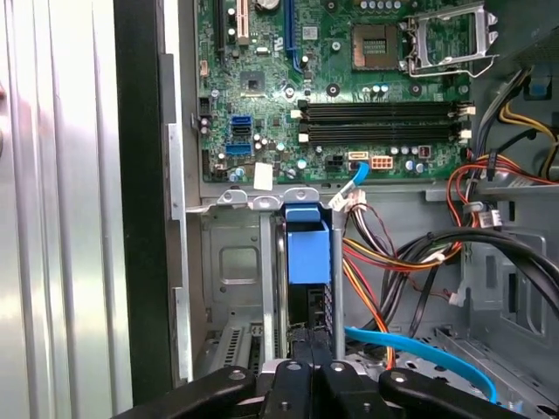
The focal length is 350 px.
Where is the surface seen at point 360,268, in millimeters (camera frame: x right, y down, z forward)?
(77, 53, 331)

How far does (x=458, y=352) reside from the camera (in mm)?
287

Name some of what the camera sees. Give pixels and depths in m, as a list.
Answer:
- disk (307, 253): 0.175 m

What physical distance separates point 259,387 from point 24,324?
32.9 centimetres

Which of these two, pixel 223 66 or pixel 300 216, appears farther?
pixel 223 66

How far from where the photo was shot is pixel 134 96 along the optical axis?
0.154 meters

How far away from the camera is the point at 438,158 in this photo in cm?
31.6

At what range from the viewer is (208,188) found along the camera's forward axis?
0.317 meters

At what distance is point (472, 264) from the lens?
278 millimetres

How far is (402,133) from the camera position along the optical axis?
309 mm

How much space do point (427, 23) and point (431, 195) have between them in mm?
156

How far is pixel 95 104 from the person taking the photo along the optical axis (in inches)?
12.71

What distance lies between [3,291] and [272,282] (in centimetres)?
30.4

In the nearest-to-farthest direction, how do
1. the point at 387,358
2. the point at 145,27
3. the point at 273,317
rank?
the point at 145,27
the point at 273,317
the point at 387,358

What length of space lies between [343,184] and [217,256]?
0.138 meters

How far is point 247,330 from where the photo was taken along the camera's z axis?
0.313 m

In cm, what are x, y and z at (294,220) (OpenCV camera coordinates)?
(0.8, 0.3, 17.1)

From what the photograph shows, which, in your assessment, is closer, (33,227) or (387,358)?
(387,358)
